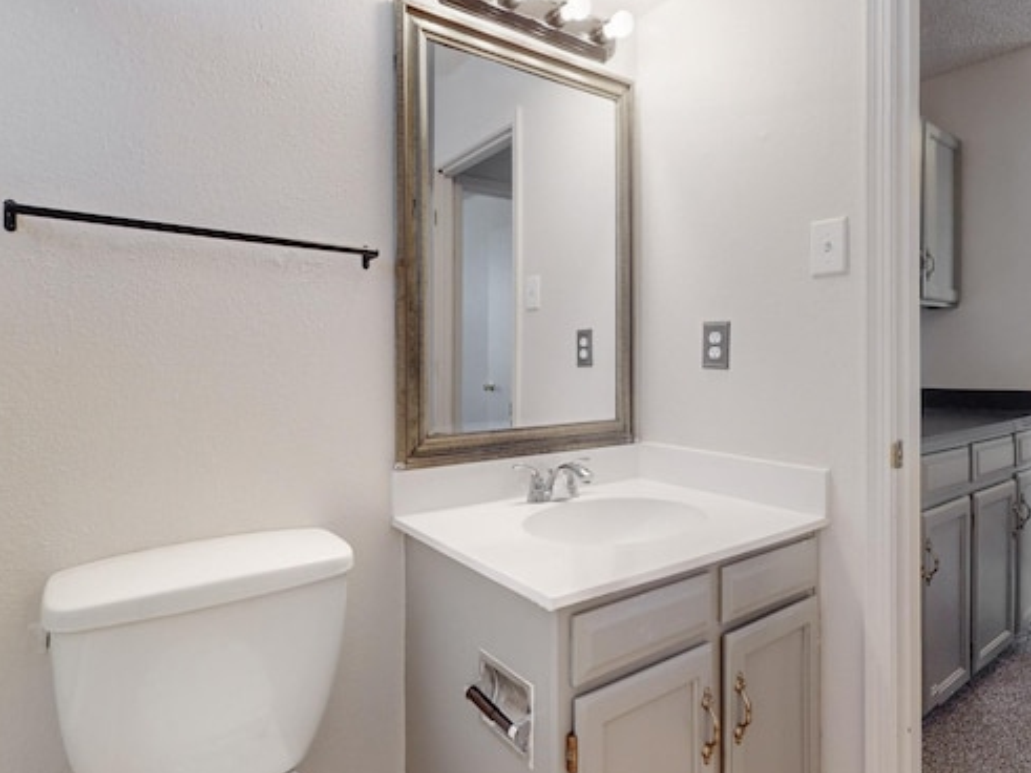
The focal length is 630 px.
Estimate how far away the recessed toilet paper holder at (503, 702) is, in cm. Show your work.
Edges: (478, 651), (530, 767)
Physical size ≈ 21.8 cm
Apparent size = √((530 − 478)² + (767 − 651)²) = 127 px
Distance from the camera = focal length × physical size / apparent size = 630 × 21.8 / 127 = 108.1 cm
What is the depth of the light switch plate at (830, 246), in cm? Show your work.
Edges: (828, 218), (828, 276)
Physical size ≈ 12.3 cm
Apparent size = 276 − 218 = 58 px
Distance from the camera = focal length × physical size / apparent size = 630 × 12.3 / 58 = 133.6 cm
